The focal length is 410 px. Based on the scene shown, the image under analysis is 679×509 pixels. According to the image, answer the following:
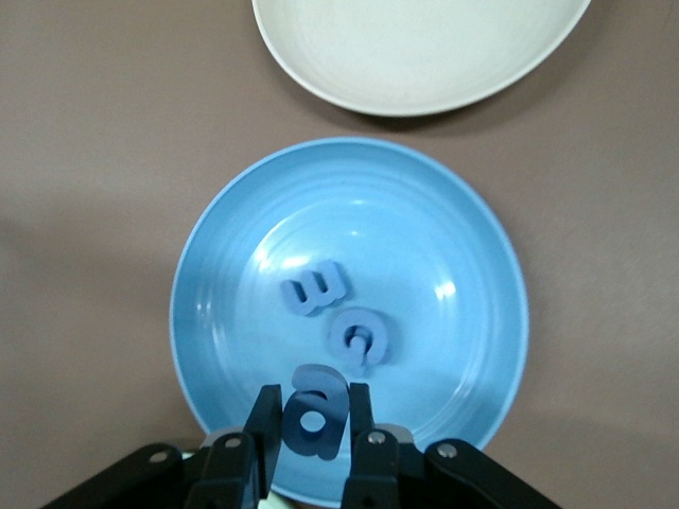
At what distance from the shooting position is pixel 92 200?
0.302 meters

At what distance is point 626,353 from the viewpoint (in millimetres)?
215

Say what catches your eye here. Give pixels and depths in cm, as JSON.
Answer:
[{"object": "periwinkle blue letter", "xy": [314, 416], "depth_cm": 16.2}]

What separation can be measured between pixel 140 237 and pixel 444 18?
247mm

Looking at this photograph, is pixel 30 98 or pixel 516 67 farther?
pixel 30 98

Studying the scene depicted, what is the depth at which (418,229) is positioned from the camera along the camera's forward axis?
0.238 m

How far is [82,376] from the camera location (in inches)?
11.44

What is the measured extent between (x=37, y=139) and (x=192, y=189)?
149 mm

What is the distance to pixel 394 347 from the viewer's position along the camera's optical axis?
0.780ft

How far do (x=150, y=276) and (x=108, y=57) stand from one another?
0.174 metres

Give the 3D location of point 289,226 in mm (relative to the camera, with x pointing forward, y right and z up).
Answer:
(254, -33, 18)

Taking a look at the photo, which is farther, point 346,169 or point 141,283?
point 141,283

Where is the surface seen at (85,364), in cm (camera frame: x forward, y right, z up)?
(29.1, -18.4, -7.7)

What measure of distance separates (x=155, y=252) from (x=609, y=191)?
28.6 centimetres

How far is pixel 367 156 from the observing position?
0.753 ft

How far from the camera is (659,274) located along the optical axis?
0.215 meters

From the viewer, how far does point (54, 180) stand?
0.313 meters
